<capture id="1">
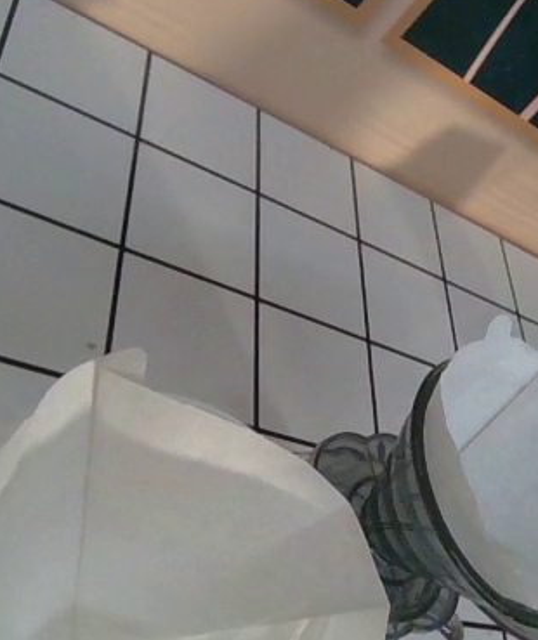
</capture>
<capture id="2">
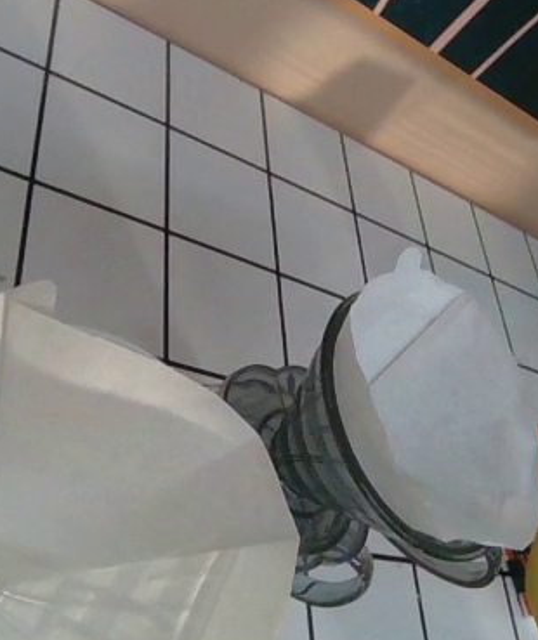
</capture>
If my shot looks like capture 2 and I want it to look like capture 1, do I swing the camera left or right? left
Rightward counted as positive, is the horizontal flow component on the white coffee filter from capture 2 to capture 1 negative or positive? positive
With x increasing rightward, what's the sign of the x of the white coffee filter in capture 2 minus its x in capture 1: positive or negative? negative
